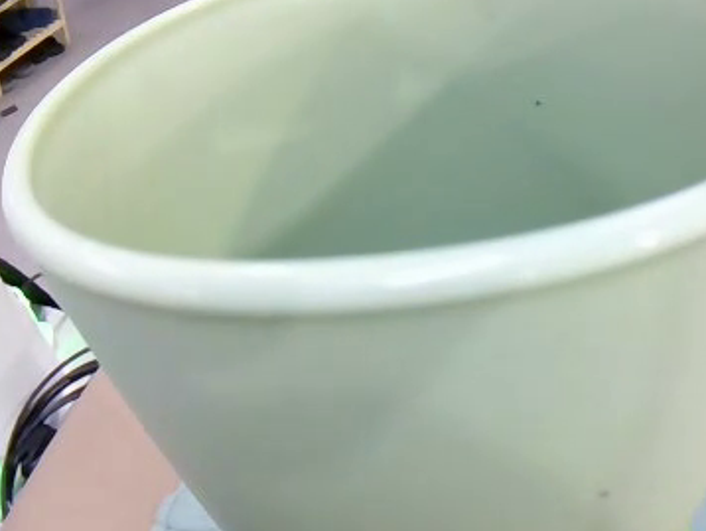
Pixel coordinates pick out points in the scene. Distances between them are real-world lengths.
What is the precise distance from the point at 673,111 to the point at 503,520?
0.06m

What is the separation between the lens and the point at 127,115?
9.0 centimetres

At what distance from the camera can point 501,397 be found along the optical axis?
49 millimetres

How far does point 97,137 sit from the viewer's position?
0.277ft

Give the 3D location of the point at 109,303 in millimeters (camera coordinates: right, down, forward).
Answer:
(-19, 3, 53)

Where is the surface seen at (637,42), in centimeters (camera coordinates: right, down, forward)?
(3.9, -3.2, 9.2)

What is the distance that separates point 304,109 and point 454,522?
7.2cm

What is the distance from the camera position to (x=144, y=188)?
9.4cm

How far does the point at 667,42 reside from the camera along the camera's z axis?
0.09 metres

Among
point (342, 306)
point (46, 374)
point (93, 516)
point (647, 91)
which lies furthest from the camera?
point (46, 374)

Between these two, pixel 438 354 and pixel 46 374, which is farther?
pixel 46 374

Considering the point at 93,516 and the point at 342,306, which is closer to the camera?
the point at 342,306

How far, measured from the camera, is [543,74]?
105 mm

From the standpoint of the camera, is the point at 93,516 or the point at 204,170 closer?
the point at 204,170

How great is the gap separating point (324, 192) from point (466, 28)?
35 mm

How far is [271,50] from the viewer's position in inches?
4.10

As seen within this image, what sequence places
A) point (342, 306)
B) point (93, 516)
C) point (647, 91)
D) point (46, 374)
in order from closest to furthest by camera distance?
point (342, 306)
point (647, 91)
point (93, 516)
point (46, 374)

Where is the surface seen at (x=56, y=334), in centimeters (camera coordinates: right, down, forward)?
(-30.4, 6.4, 68.6)

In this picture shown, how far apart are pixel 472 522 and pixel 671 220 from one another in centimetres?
3.1

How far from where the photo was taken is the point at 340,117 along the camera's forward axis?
11.3cm

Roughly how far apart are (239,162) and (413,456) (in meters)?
0.07

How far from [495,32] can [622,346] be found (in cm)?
7.1

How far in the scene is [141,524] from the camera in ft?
1.31
